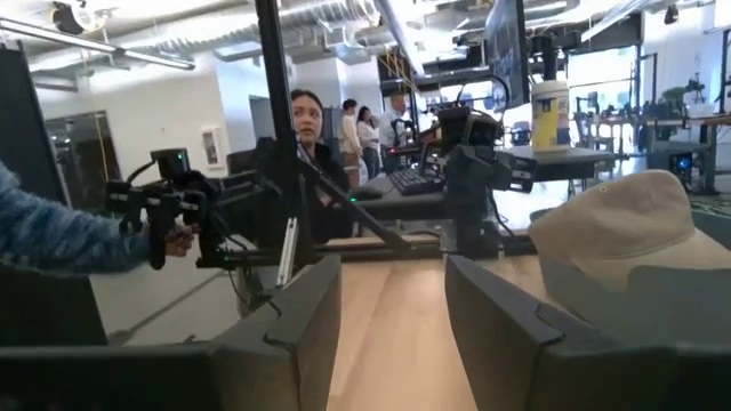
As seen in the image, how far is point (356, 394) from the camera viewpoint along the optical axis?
392 mm

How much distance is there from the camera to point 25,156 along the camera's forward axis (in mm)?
1913

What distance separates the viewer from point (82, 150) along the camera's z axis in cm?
474.0

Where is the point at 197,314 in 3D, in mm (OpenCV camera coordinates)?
(-1202, 768, 2661)

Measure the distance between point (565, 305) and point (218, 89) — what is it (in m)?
5.048

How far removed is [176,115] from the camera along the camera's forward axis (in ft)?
15.808

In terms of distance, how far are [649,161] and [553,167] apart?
13.980 feet

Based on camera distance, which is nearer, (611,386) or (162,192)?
(611,386)

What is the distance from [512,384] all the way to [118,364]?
0.215 ft

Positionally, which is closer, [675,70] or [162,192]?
[162,192]

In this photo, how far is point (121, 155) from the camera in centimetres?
487.2

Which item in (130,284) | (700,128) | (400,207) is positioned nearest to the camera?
(400,207)

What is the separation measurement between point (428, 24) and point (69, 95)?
186.58 inches

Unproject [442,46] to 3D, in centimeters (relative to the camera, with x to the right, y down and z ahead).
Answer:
(111.4, -228.1, 518.9)

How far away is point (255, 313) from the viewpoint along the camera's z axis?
6.7 cm

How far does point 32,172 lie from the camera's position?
76.53 inches

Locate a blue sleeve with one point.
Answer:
(57,242)

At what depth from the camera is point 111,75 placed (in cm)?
470.6
